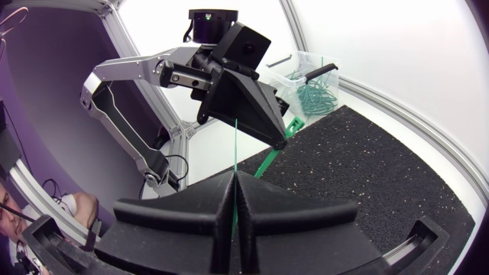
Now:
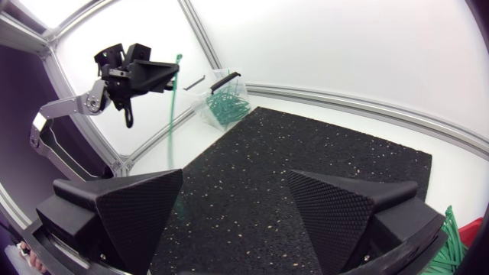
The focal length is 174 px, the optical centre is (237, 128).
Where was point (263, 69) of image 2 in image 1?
[356, 65]
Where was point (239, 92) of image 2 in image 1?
[329, 84]
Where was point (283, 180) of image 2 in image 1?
[360, 204]
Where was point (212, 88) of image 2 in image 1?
[307, 76]
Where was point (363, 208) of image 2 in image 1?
on the gripper
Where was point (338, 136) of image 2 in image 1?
[418, 170]
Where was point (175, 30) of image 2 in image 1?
[261, 0]
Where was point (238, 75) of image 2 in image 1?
[336, 68]
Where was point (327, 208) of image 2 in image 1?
on the gripper
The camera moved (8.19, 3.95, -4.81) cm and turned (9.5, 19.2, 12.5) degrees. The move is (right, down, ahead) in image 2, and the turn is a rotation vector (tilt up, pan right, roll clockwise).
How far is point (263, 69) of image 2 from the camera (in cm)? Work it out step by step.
Match in image 1: (356, 65)
Lens distortion: too large to triangulate
Depth ≈ 68.6 cm
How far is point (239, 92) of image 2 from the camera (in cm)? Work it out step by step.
Match in image 1: (329, 84)
Lens distortion: too large to triangulate
Depth ≈ 60.9 cm
